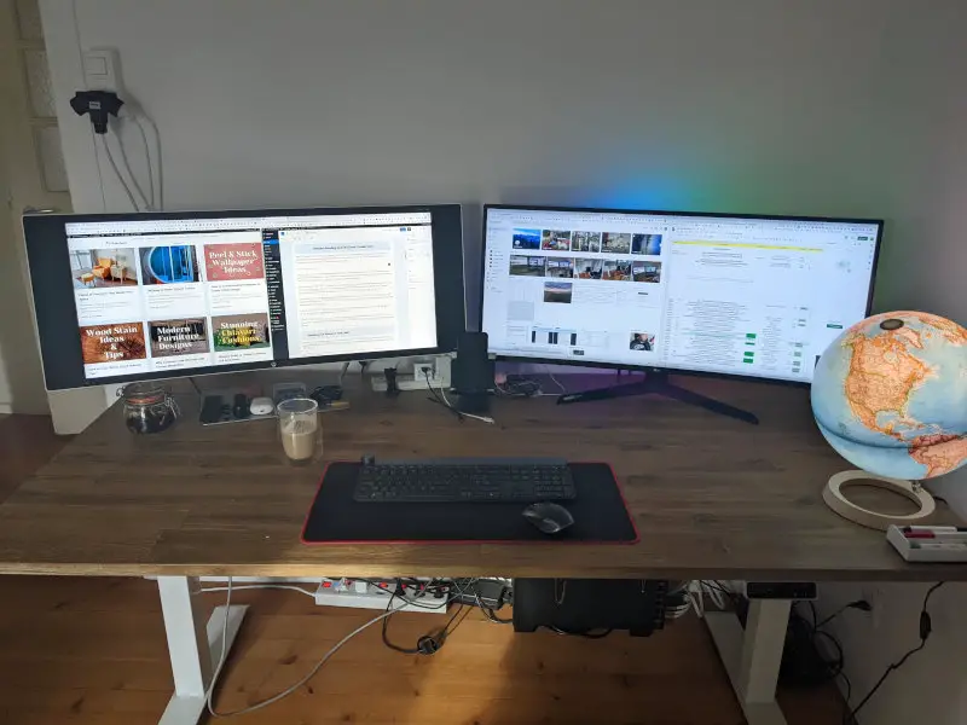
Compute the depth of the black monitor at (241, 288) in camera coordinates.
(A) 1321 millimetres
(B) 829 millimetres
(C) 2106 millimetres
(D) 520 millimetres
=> (C)
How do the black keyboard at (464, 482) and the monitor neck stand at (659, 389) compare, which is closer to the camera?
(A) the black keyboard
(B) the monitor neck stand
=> (A)
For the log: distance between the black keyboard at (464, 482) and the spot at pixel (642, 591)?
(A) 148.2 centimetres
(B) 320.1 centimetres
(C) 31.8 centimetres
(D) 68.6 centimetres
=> (D)
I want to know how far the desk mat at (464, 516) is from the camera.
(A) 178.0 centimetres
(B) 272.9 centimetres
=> (A)
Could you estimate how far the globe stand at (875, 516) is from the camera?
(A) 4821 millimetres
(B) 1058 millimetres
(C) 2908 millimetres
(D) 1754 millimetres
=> (D)
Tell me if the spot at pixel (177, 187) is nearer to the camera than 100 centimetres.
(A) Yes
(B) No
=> (B)
